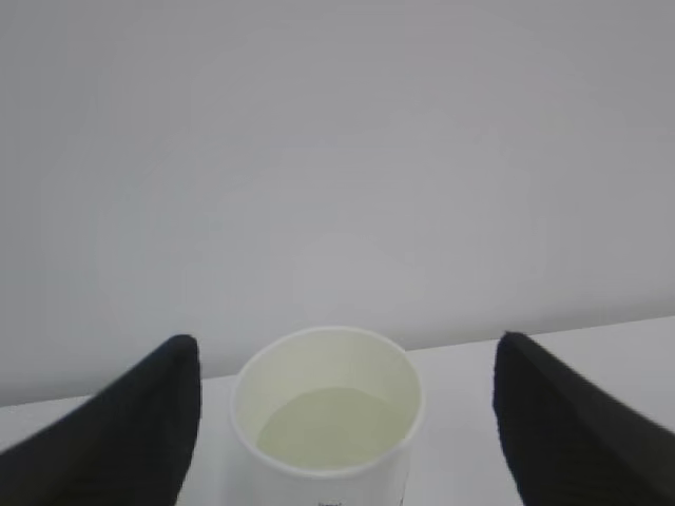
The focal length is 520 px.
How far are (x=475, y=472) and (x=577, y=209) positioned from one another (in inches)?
8.48

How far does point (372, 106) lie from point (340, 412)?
7.64 inches

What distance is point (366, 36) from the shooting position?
12.64 inches

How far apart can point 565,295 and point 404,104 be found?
0.230 meters

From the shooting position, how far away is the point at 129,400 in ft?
0.272

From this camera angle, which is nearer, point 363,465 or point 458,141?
point 363,465

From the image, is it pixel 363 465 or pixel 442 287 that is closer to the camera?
pixel 363 465

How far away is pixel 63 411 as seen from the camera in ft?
1.240

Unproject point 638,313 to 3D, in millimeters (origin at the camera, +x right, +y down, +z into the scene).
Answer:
(271, 70, 471)

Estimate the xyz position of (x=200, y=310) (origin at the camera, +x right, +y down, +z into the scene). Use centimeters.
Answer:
(-10.5, 5.7, 39.8)

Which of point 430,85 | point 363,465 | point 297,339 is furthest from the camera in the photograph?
point 430,85

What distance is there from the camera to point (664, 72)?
1.194 ft

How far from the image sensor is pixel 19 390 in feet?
1.330

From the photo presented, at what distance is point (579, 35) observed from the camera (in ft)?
1.123

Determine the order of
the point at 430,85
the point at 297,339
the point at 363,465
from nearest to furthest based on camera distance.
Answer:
the point at 363,465 → the point at 297,339 → the point at 430,85

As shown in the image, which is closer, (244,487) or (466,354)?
(244,487)

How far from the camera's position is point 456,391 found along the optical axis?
378 millimetres

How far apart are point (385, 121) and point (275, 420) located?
0.665ft

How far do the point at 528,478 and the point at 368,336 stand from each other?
16.6 centimetres

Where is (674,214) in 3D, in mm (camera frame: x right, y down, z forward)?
(273, -17, 424)

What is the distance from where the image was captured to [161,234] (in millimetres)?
363

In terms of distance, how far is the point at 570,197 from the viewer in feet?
1.321

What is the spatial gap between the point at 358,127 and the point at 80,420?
0.294 metres
